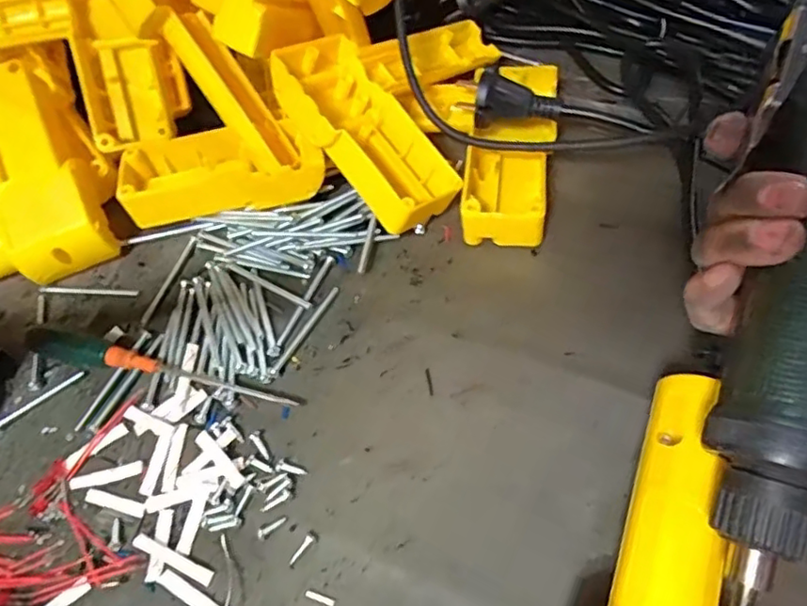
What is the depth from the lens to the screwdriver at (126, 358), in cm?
29.8
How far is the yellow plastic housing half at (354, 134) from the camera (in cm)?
32.6
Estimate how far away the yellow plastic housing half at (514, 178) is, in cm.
34.1
